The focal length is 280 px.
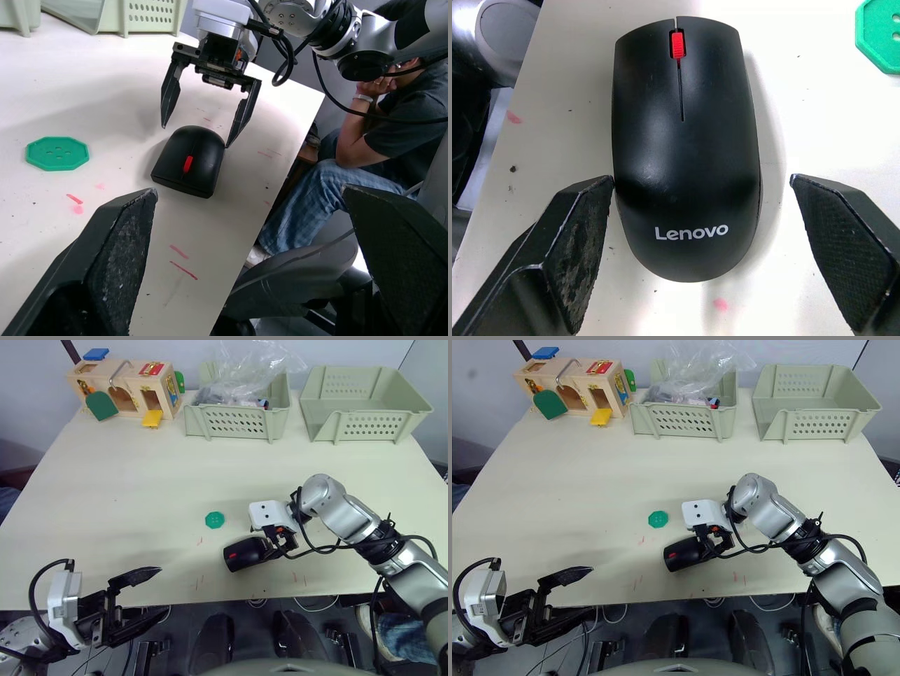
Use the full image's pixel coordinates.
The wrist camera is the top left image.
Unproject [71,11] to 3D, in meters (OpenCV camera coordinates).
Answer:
(-0.347, -0.348, 0.601)

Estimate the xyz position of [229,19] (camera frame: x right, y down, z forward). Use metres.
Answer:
(0.003, -0.120, 0.222)

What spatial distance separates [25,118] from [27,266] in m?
0.173

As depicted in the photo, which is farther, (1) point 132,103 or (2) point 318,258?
(2) point 318,258

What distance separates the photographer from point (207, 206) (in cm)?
24.7

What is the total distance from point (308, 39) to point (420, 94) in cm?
61.5

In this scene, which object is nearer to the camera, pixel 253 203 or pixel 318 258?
pixel 253 203

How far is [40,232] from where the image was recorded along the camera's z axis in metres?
0.178

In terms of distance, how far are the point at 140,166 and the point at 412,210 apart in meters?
0.232

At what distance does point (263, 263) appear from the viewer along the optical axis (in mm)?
519

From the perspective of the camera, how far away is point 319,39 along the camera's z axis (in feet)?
1.092

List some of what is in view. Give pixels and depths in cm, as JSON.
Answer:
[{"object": "seated person", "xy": [370, 140], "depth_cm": 83.8}]

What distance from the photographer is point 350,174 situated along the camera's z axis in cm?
92.9

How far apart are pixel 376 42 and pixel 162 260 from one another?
1.127 ft

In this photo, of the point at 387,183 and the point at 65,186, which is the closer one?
the point at 65,186

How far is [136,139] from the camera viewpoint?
0.970 ft

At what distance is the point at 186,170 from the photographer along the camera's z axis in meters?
0.243

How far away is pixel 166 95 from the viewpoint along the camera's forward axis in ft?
0.961
